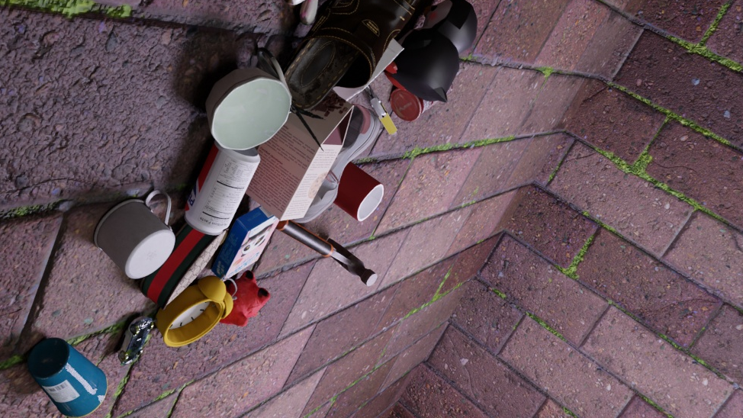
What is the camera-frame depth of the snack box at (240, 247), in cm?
117.2
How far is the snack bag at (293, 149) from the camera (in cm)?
109.7
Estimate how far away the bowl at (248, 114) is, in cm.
93.0
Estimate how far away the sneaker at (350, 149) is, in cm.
118.6
